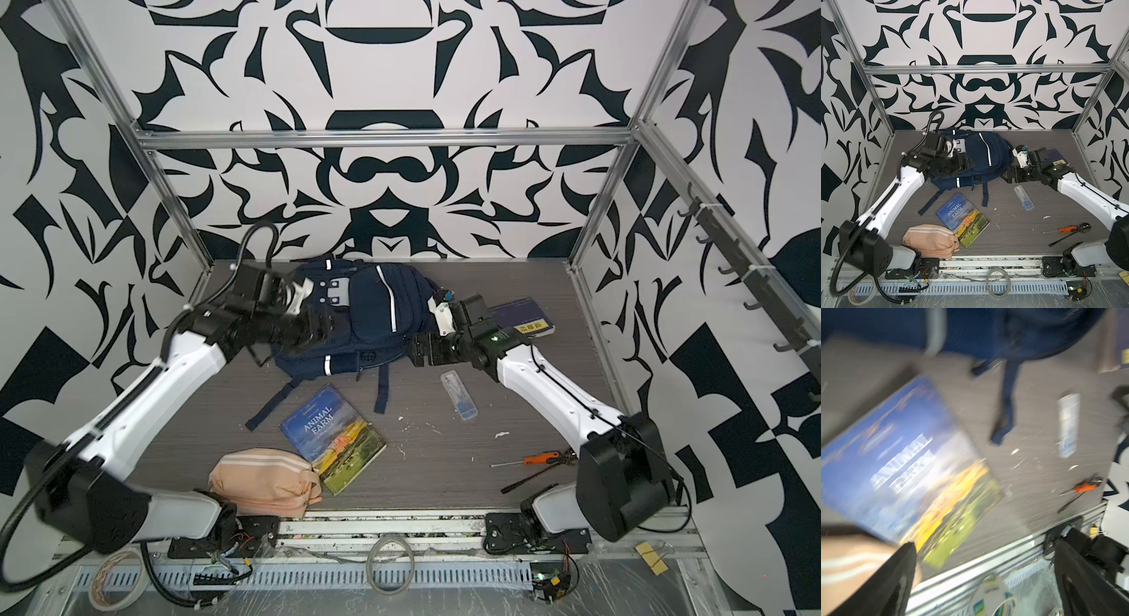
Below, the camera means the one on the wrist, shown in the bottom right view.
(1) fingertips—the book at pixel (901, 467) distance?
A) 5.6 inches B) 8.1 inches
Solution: A
